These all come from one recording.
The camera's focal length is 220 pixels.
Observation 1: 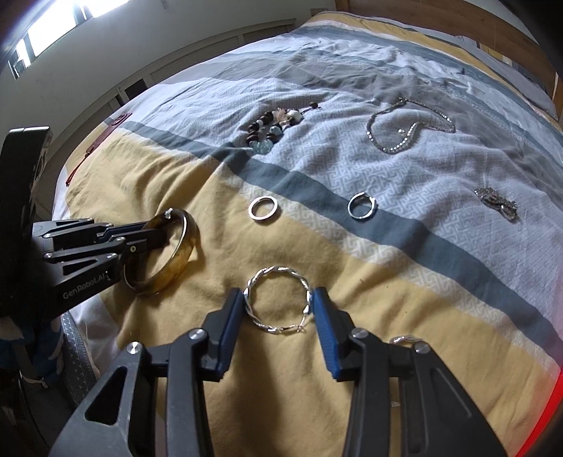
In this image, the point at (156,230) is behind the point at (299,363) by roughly 2 in.
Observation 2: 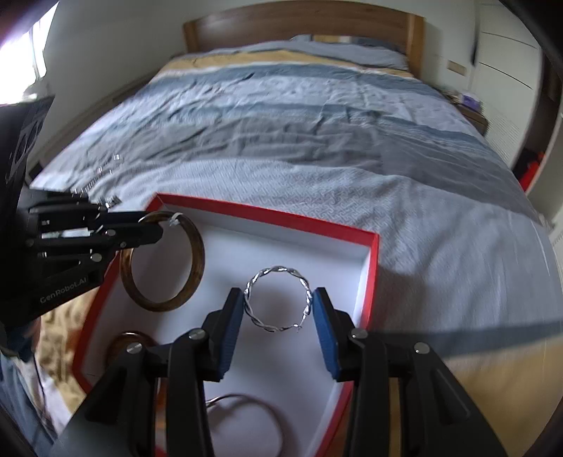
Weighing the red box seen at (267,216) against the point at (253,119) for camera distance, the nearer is the red box seen at (267,216).
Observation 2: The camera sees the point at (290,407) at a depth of 4 in.
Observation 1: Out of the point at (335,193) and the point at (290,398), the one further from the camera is the point at (335,193).
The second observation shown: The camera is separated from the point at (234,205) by 7 in.
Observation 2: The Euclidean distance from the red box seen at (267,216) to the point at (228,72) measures 40 in.
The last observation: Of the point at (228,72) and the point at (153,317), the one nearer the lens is the point at (153,317).
